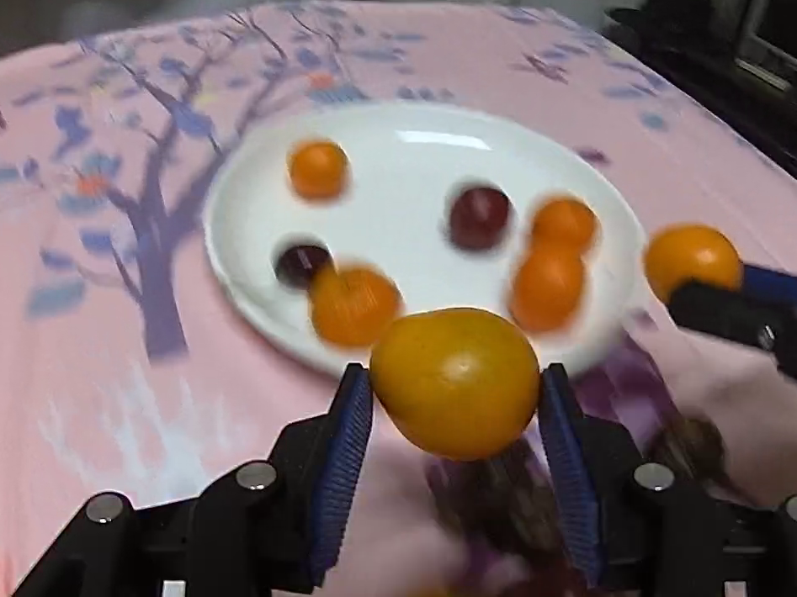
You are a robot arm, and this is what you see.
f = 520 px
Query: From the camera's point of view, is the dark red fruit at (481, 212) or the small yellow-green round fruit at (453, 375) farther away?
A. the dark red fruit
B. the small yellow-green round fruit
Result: A
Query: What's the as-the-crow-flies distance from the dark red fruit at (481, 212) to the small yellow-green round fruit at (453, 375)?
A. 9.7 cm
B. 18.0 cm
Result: B
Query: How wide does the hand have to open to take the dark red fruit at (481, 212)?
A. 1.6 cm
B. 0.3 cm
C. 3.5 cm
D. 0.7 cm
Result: C
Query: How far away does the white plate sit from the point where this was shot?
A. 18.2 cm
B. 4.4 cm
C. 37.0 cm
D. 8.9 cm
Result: C
